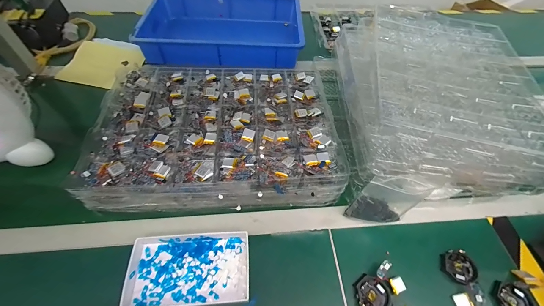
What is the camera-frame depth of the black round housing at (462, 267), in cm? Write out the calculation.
Opposite edges: (446, 251), (471, 282)
Actual size parallel to the image plane ≈ 6.5 cm
Apparent size = √((471 − 446)² + (282 − 251)²) = 40 px
Focal length ≈ 260 px
Depth = focal length × actual size / apparent size = 260 × 6.5 / 40 = 42.2 cm
